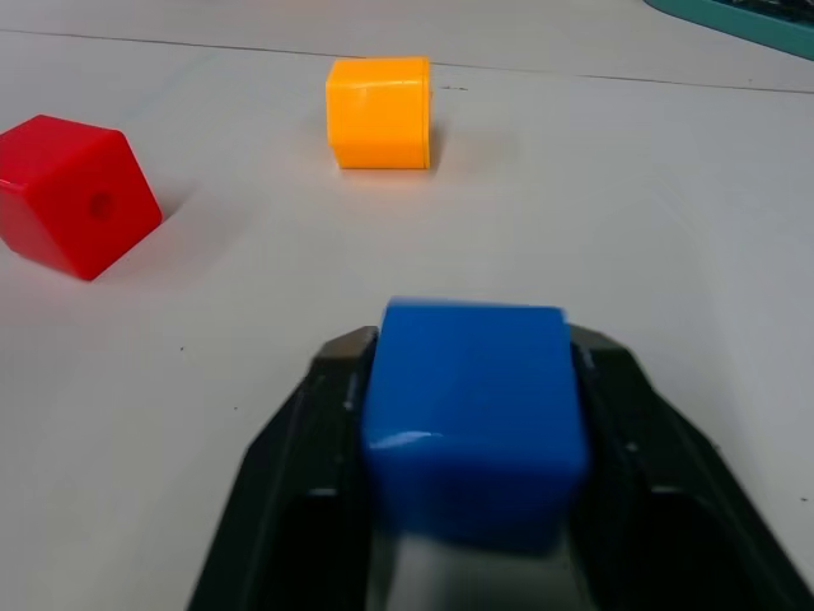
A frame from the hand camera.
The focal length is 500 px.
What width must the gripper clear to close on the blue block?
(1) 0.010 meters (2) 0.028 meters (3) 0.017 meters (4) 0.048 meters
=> 2
